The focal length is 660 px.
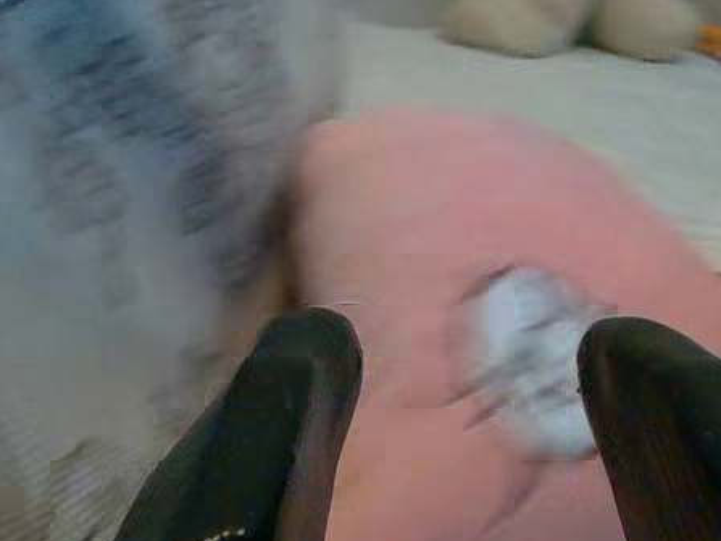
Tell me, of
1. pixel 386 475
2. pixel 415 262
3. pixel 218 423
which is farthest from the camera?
pixel 415 262

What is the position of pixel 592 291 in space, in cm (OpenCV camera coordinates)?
(10.2, 0.9, 27.7)

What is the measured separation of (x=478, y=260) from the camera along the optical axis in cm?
28.6

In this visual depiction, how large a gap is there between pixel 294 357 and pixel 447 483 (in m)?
0.153

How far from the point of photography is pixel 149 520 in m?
0.063

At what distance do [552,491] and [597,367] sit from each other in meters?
0.135

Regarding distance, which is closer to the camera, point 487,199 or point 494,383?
point 494,383

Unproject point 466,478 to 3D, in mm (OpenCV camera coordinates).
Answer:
(36, 70, 215)

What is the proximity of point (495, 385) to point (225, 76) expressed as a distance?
0.173 m

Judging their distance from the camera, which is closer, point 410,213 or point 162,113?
point 162,113

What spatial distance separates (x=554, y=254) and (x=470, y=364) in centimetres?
8.3

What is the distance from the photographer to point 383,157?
1.281 feet

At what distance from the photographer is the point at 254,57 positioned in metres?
0.335

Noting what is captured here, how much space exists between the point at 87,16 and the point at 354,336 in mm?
137

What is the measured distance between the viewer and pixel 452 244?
298mm

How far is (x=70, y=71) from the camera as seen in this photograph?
0.593ft

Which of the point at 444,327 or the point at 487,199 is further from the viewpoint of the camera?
the point at 487,199

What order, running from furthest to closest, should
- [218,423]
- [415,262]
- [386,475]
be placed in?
[415,262] > [386,475] > [218,423]

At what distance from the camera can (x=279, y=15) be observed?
39.3 cm

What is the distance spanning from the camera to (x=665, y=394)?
0.074 metres

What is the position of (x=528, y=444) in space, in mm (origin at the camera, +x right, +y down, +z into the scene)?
(59, 61, 222)

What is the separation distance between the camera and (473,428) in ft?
0.739

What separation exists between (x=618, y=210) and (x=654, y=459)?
307mm
